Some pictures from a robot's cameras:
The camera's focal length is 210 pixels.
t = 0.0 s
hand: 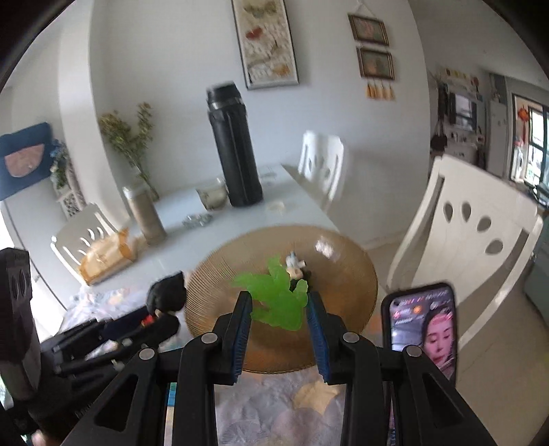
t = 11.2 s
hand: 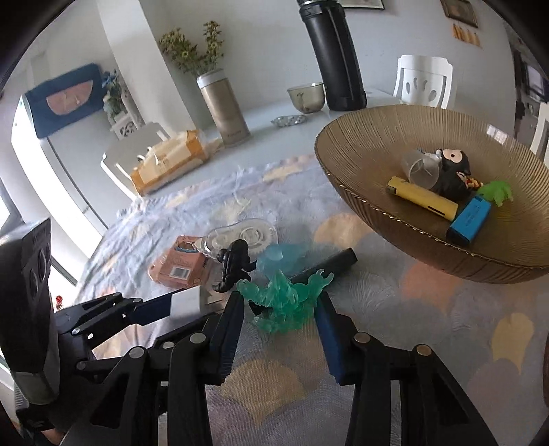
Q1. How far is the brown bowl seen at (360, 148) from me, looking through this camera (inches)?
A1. 8.2 inches.

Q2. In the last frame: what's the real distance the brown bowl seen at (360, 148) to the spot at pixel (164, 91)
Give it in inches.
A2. 34.6 inches.

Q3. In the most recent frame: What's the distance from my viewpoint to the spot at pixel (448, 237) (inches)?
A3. 5.3 inches.

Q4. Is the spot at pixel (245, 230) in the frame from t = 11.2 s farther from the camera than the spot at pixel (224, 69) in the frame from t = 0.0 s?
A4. No.

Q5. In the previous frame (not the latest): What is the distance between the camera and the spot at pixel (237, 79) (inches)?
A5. 29.7 inches.

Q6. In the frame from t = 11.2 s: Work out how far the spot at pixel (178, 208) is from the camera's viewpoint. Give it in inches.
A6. 12.3 inches.

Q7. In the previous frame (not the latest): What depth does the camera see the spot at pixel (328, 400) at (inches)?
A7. 7.6 inches.

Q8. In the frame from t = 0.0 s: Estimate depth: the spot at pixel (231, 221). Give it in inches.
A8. 23.5 inches.

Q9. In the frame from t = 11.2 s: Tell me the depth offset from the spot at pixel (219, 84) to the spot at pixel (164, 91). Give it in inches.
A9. 10.5 inches.

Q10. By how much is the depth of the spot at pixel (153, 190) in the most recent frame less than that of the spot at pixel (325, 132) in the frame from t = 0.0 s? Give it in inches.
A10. 22.1 inches.

